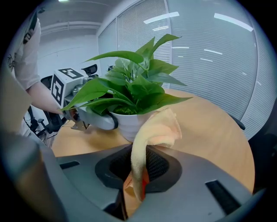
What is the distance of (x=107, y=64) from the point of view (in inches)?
54.83

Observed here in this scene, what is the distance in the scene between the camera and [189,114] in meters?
0.26

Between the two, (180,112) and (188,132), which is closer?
(188,132)

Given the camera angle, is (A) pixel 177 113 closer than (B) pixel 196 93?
Yes

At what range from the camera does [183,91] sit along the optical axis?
2.284ft

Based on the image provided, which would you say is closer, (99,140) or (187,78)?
(99,140)

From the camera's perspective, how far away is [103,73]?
172.6 cm

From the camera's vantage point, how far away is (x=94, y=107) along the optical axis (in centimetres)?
9.6

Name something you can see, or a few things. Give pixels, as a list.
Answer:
- pale yellow cloth [152,134]

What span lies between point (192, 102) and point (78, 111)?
52.2cm

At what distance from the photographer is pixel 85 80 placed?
0.390 feet

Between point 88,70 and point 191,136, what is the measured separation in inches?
61.08

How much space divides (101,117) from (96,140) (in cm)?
13.4

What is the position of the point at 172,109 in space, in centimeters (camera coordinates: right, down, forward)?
(15.9, -0.6, 29.6)

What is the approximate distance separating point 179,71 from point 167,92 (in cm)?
37.3

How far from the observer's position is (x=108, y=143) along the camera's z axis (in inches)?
6.54

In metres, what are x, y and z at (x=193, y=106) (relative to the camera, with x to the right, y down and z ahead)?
(0.308, -0.028, 0.317)

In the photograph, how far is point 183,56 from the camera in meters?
0.52
